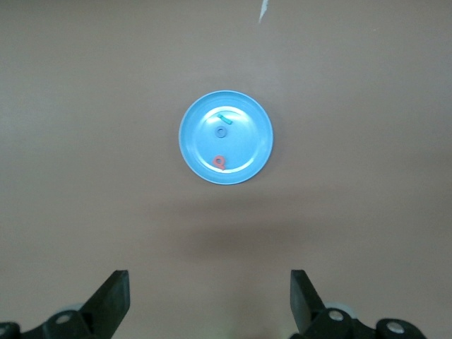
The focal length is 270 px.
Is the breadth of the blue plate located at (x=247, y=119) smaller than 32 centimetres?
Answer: Yes.
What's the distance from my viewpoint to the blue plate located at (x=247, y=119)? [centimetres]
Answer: Approximately 58.3 centimetres.
